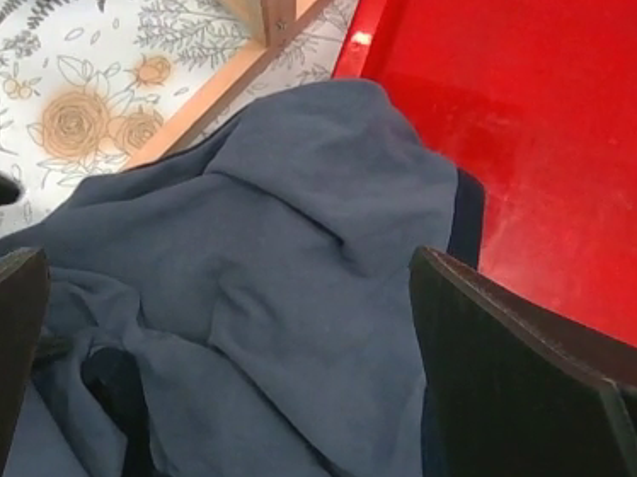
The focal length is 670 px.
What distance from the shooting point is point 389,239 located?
0.29m

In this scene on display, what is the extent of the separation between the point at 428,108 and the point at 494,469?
11.34 inches

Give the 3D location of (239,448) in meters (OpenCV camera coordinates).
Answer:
(-0.031, 0.081, 0.263)

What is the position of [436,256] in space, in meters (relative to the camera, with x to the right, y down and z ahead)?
(0.023, 0.003, 0.140)

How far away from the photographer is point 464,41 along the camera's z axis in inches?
15.01

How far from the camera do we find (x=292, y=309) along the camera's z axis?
278mm

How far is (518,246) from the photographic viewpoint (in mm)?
367

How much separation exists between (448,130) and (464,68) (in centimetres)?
3.7

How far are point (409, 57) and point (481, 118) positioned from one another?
5.2 cm

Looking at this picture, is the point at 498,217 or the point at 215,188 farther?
the point at 498,217

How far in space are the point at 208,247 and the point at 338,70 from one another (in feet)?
0.33

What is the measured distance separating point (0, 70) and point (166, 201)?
0.16 m

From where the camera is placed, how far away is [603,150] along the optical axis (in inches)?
14.78

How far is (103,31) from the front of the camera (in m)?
0.38

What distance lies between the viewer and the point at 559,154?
14.75 inches

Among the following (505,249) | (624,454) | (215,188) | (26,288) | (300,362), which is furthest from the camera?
(505,249)

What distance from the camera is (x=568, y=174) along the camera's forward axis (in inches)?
14.69

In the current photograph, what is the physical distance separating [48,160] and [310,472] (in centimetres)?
22.9

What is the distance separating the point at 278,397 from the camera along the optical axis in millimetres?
268

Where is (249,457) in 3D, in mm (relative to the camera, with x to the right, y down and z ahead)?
(-27, 83, 262)

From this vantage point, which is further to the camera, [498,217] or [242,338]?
[498,217]

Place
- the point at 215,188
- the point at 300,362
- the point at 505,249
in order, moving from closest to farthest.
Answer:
the point at 300,362 < the point at 215,188 < the point at 505,249

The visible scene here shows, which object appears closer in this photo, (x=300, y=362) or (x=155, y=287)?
(x=300, y=362)
